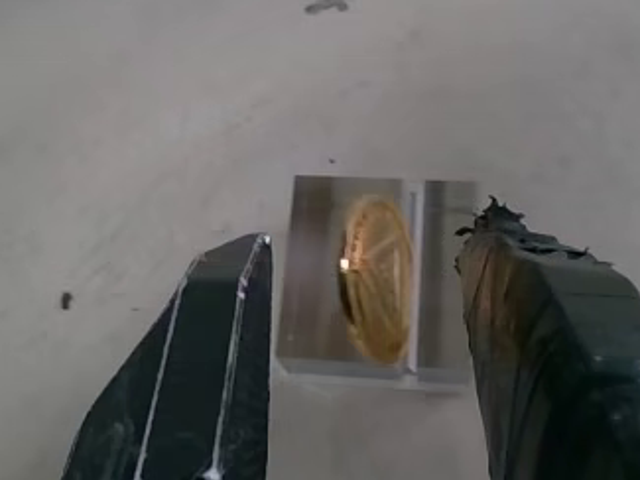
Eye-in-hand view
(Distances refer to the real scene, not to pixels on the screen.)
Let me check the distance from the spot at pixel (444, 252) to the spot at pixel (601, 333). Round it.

5 centimetres

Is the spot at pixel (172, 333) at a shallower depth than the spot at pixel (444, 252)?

Yes

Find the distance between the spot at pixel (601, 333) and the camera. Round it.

7 centimetres

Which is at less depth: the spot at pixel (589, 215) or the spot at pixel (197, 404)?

The spot at pixel (197, 404)

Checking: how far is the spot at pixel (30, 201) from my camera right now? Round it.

14 centimetres

